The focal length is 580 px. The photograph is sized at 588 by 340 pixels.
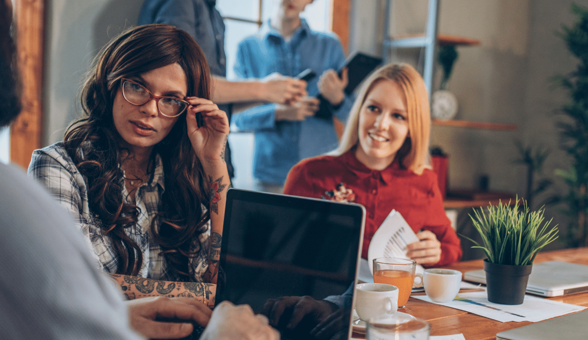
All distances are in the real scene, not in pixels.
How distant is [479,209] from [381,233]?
6.37 ft

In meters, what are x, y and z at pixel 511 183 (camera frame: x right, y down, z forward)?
(1.69, 0.11, 4.54)

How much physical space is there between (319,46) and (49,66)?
1.21 metres

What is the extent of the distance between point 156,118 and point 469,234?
291 centimetres

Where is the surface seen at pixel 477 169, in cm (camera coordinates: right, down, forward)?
(136, 0, 432)

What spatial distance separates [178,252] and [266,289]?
477mm

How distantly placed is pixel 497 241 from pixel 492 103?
3.36 meters

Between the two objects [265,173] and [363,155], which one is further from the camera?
[265,173]

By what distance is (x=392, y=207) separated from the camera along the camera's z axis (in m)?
1.91

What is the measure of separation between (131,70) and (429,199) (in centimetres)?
111

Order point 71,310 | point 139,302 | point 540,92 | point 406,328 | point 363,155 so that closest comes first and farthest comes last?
1. point 71,310
2. point 406,328
3. point 139,302
4. point 363,155
5. point 540,92

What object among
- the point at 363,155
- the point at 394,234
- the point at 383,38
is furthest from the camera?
the point at 383,38

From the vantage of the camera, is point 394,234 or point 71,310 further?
point 394,234

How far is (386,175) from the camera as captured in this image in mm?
1955

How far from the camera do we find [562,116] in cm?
437

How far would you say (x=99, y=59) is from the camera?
1.36 m

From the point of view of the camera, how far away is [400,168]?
2010 mm

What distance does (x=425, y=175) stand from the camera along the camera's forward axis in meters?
2.02

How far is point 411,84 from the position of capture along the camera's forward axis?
1953 mm

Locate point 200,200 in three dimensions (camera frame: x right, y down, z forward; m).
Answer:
(-0.22, 0.07, 1.40)

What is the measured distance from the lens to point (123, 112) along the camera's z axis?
131 centimetres

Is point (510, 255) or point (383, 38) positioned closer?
point (510, 255)

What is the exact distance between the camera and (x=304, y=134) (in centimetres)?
263
